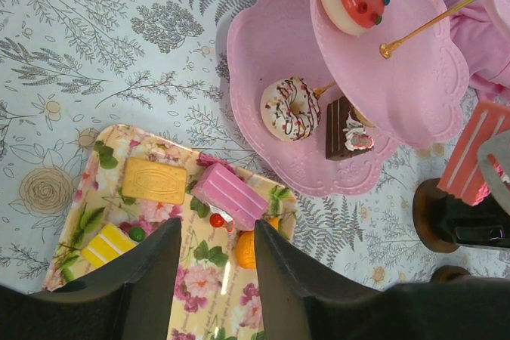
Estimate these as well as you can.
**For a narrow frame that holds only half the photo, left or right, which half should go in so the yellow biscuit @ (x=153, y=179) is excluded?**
right

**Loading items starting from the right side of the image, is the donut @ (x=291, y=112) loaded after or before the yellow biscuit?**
before

